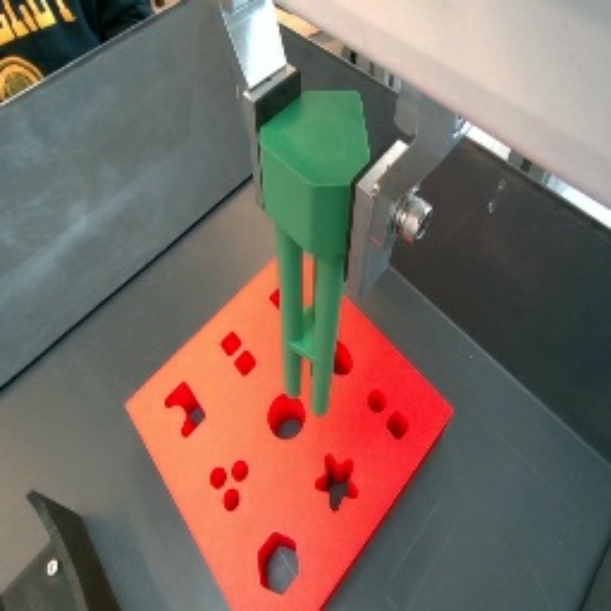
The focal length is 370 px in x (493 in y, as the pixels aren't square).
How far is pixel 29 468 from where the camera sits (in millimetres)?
396

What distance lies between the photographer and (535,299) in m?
0.34

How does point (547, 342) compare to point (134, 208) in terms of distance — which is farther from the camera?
point (134, 208)

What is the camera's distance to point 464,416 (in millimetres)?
392

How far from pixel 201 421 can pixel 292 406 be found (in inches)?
3.88

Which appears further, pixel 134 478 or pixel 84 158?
pixel 84 158

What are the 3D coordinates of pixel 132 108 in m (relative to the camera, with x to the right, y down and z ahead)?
(-0.222, -0.197, 0.493)

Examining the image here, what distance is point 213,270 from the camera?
49.7cm

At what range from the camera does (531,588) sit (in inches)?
12.70

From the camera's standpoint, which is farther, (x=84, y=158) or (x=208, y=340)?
(x=84, y=158)

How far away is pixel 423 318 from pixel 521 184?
0.17 meters

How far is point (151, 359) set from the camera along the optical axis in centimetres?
44.4

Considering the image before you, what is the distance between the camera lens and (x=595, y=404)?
345 millimetres

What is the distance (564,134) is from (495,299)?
1.159 ft

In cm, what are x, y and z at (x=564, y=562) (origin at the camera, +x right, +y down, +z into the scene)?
(23.7, 17.2, 33.0)

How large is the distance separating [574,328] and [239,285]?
358 millimetres

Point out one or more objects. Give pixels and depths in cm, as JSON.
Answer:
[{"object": "block", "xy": [383, 442], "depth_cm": 33.6}]

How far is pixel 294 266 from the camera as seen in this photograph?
0.534 ft
